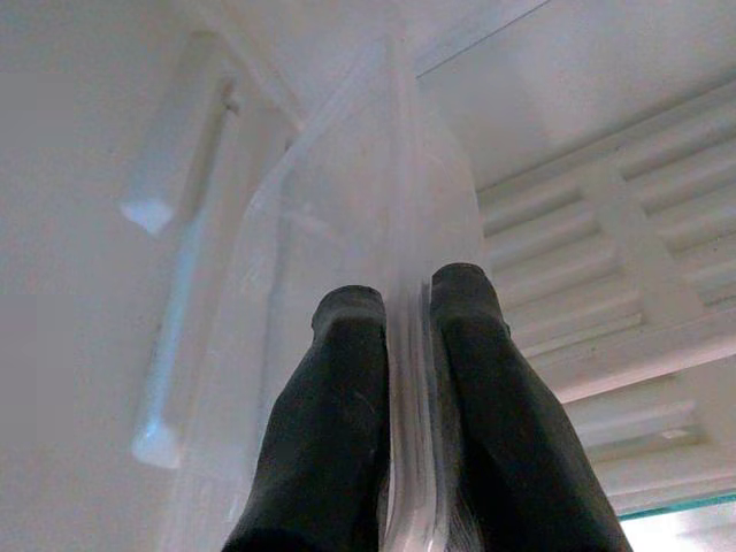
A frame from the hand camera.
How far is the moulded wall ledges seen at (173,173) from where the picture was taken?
193 millimetres
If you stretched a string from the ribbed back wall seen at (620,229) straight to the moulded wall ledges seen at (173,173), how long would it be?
277 millimetres
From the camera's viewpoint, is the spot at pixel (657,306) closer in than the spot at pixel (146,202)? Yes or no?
No
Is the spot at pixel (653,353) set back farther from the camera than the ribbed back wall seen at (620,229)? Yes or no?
No
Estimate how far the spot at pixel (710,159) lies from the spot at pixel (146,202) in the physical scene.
336 millimetres
